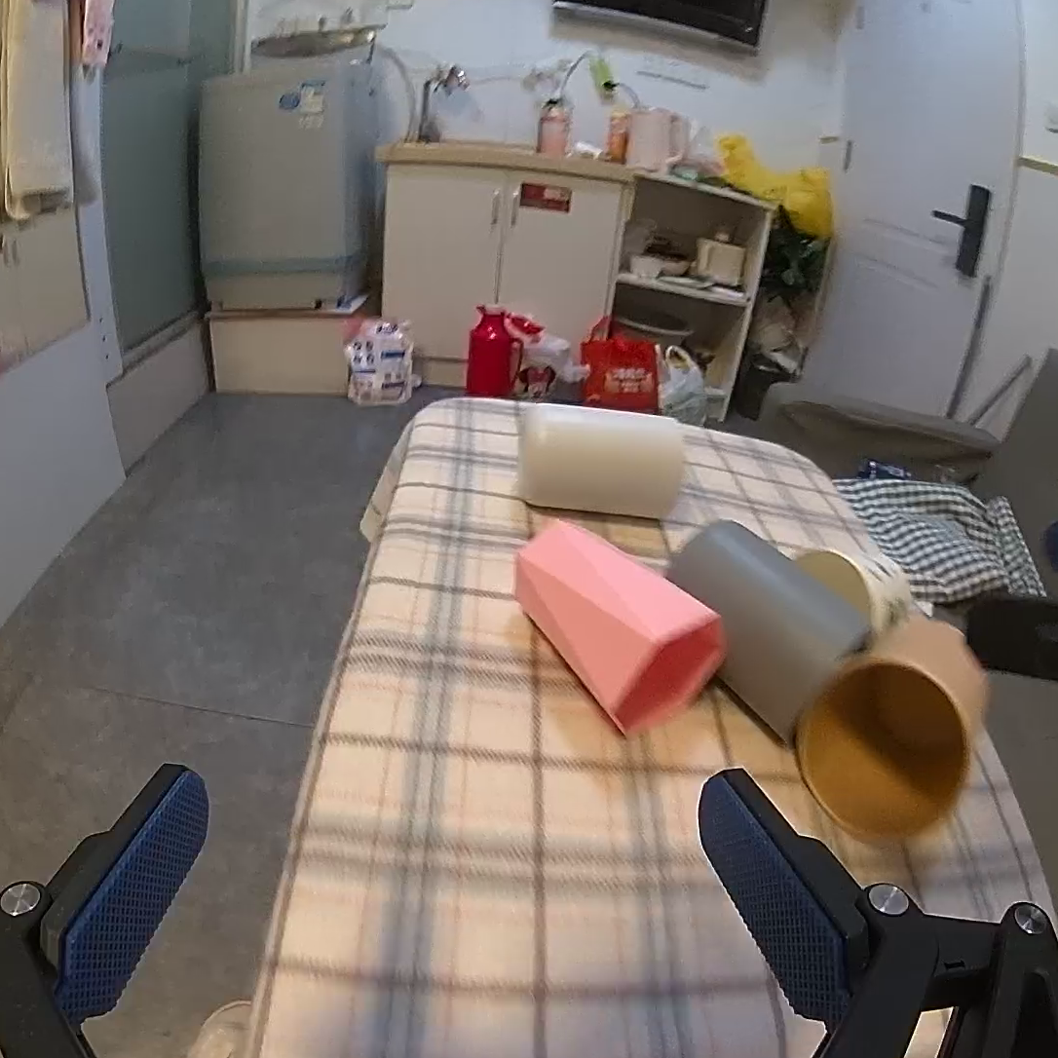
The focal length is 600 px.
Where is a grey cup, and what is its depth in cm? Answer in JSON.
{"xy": [790, 631], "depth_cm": 23.8}
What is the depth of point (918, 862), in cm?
20.2
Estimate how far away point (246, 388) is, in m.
1.81
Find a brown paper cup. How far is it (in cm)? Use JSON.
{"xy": [887, 741], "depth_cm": 25.7}
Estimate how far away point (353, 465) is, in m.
1.46
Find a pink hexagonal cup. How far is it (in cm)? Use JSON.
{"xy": [632, 635], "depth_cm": 23.1}
